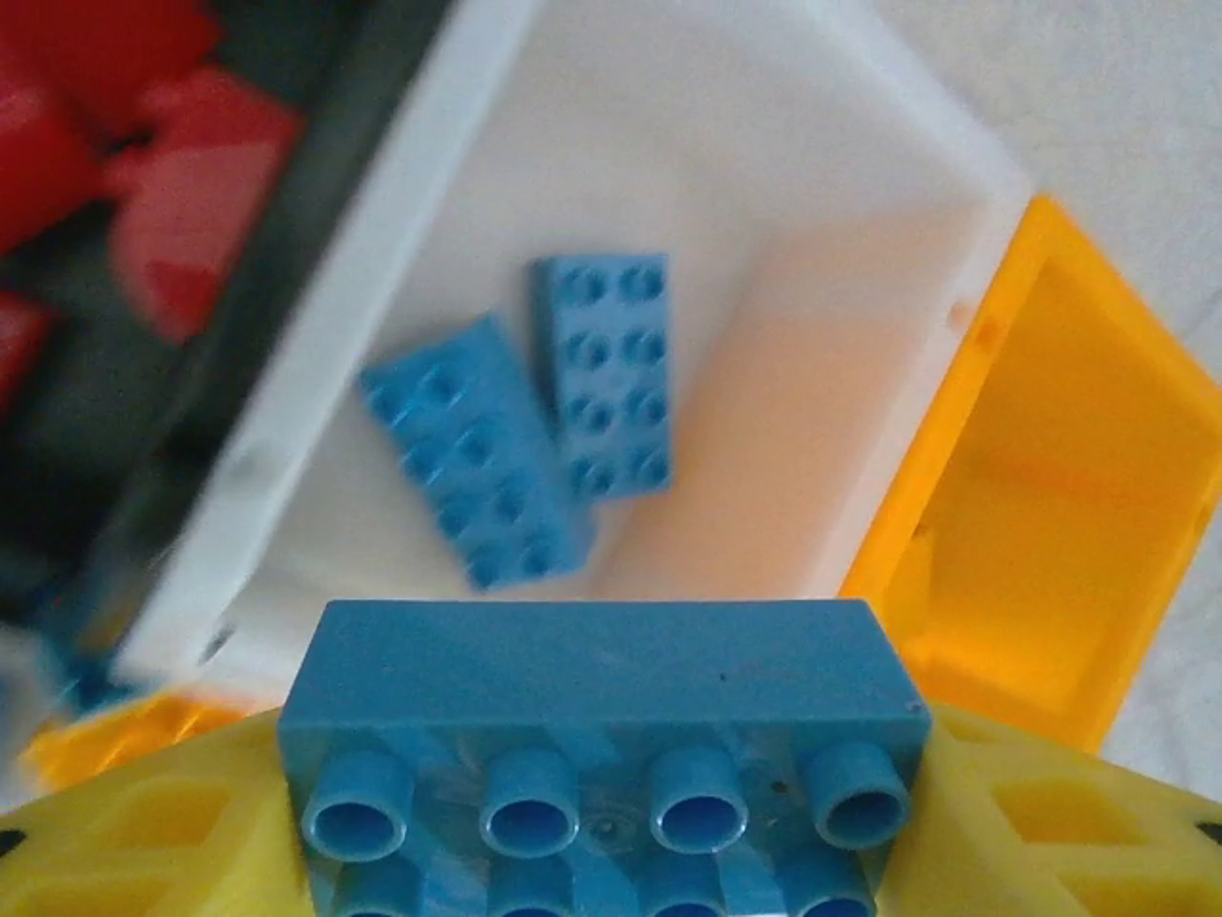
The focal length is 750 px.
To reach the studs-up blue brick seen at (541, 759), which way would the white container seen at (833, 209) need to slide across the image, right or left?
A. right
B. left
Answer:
B.
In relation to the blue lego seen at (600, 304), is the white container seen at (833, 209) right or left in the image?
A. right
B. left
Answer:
A.
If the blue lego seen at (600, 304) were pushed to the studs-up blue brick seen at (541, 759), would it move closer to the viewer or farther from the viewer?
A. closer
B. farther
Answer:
A.
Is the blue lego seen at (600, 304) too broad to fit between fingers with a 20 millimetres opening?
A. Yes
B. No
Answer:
A.
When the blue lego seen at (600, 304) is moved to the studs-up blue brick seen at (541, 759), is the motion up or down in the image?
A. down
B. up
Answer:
A.
